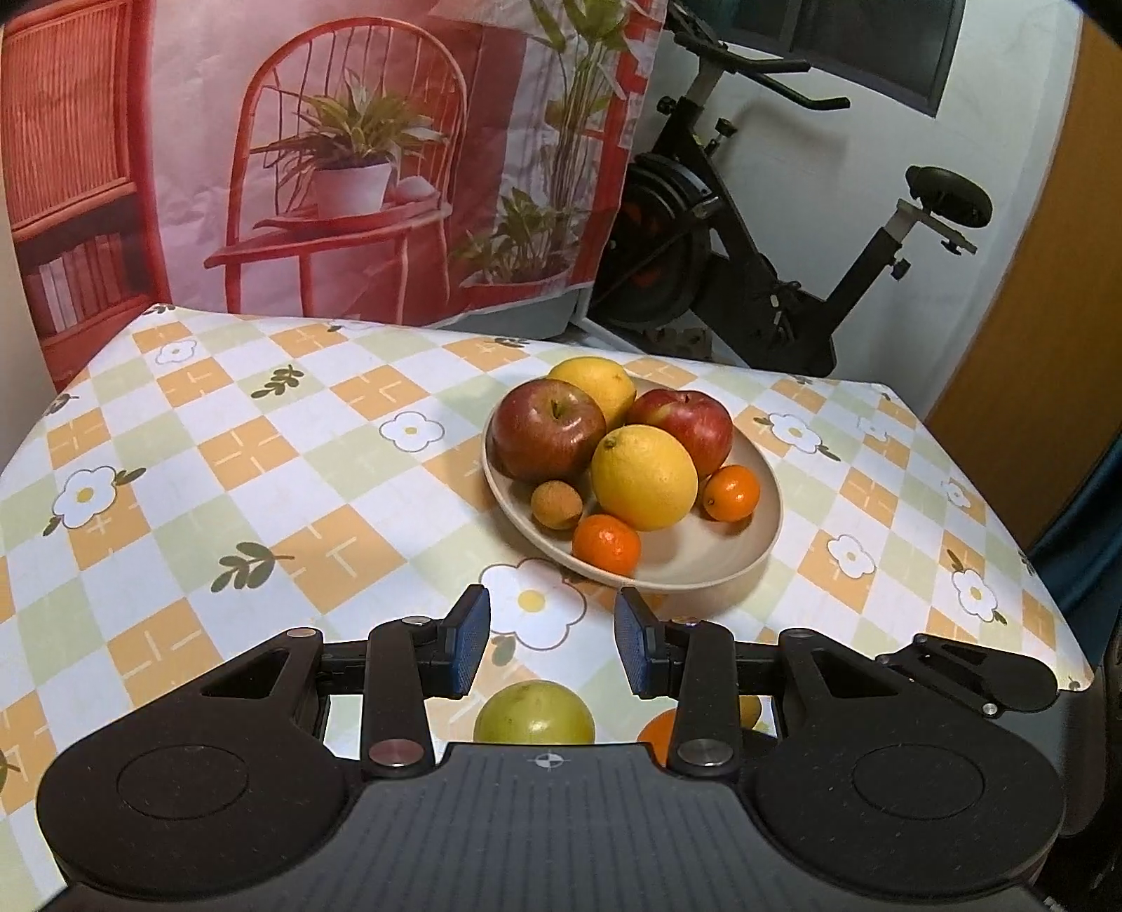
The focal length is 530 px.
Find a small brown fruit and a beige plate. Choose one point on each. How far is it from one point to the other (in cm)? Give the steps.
Small brown fruit: pixel (556, 506), depth ~ 28.3 cm
Beige plate: pixel (744, 555), depth ~ 29.4 cm
Offset across the image ~ 11.6 cm
Depth offset = 29.4 - 28.3 = 1.1 cm
Distance = sqrt(offset across the image**2 + depth offset**2) = sqrt(11.6**2 + 1.1**2) = 11.7 cm
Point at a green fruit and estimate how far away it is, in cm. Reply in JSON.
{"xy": [535, 714], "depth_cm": 18.0}
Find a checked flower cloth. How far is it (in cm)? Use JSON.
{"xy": [281, 450], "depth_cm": 30.8}
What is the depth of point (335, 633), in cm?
22.9
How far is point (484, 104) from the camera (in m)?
0.757
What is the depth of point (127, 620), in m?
0.198
